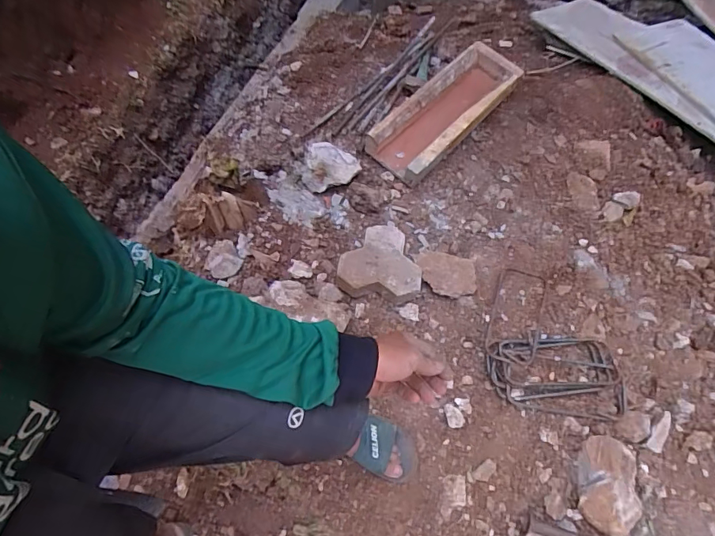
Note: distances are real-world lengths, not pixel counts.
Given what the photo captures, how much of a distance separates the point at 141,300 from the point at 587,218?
110.9cm

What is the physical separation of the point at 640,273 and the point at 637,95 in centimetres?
60.4

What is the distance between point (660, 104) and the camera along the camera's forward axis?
4.328 ft

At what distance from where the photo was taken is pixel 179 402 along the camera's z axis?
1.533 feet

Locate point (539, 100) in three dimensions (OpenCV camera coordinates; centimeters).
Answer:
(54.7, -50.7, 137.0)

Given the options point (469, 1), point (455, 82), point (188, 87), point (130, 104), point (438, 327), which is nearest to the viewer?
point (438, 327)

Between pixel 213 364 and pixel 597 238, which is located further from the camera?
pixel 597 238

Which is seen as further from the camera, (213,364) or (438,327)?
(438,327)

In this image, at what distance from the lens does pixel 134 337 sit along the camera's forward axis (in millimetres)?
396

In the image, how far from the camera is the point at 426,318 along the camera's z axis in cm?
109.3

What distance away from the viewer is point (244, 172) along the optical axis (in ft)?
4.136

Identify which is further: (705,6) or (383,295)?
(705,6)

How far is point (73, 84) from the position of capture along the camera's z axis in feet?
5.149

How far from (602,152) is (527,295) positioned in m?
0.489

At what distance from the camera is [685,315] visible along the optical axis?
1056 mm

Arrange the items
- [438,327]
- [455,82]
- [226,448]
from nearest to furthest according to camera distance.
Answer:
[226,448]
[438,327]
[455,82]

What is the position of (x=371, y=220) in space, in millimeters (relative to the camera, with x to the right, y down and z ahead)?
(37, -127, 1205)

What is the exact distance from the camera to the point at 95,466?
1.556 ft

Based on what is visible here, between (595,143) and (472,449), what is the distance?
35.32 inches

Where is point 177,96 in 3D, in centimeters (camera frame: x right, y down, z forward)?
(-70.2, -66.8, 177.2)

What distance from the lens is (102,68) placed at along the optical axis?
5.391 ft

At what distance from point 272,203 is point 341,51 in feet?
2.423

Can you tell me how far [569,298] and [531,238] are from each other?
18.3cm
